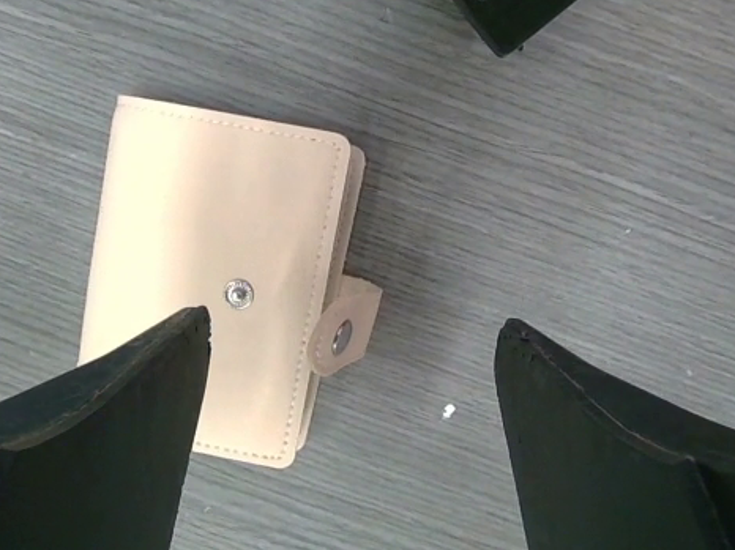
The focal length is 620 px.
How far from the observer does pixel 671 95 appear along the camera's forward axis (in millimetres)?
193

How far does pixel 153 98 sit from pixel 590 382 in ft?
0.521

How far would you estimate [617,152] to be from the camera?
19.6 cm

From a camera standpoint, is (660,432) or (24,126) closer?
(660,432)

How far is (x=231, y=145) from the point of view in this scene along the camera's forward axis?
17.7cm

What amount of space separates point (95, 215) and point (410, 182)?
104mm

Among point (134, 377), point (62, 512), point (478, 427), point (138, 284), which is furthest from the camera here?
point (478, 427)

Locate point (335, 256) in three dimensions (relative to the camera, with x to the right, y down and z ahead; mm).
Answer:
(-10, -6, 190)

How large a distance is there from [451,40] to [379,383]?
0.114 m

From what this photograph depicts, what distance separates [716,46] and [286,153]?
138 mm

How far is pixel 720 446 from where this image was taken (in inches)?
2.90

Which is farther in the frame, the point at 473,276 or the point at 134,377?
the point at 473,276

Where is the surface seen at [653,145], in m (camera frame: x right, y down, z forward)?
(0.091, -0.041, 0.196)

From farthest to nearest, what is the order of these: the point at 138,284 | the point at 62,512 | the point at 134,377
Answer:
the point at 138,284 → the point at 134,377 → the point at 62,512

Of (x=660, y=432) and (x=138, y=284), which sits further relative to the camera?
(x=138, y=284)

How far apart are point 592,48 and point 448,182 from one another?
61 millimetres

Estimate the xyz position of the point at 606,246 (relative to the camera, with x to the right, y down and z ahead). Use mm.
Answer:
(78, -9, 201)

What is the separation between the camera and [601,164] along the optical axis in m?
0.197

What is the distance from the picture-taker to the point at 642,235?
0.658 feet

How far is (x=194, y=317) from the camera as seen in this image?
14.8 cm

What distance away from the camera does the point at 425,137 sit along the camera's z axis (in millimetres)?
196

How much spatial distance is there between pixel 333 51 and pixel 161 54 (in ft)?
0.180

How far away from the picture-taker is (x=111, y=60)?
0.193 m
